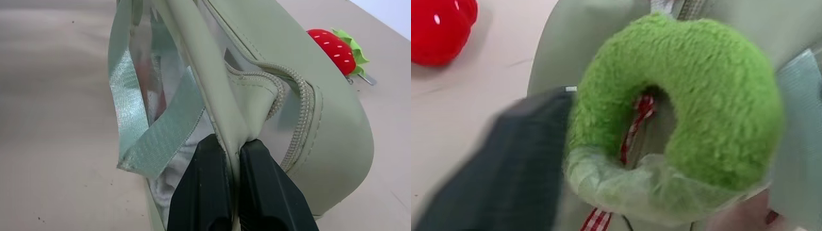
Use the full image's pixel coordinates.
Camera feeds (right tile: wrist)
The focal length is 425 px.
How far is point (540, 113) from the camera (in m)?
0.08
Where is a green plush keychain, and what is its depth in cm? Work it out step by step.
Location: (695, 86)
Edges: (654, 223), (698, 20)
Size in the image = sqrt((698 - 654)^2 + (223 - 20)^2) = 208 px
Actual size ≈ 4.9 cm
Depth = focal length * actual size / size in the image = 425 * 4.9 / 208 = 10.0 cm
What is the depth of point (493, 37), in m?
0.37
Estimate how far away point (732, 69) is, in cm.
9.2
